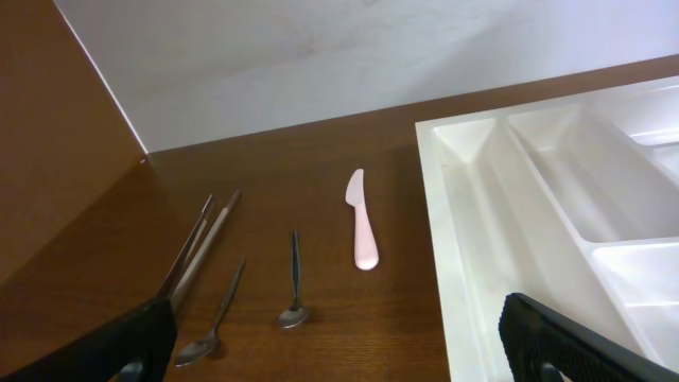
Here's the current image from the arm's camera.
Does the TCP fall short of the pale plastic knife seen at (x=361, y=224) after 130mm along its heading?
yep

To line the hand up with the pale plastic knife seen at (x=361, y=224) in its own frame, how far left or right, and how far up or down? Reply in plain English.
The alignment correction needed for the pale plastic knife seen at (x=361, y=224) in gripper coordinates is 21mm to the right and 113mm down.

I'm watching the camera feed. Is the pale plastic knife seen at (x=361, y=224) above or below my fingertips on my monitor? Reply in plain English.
In the camera image, the pale plastic knife seen at (x=361, y=224) is above the fingertips.

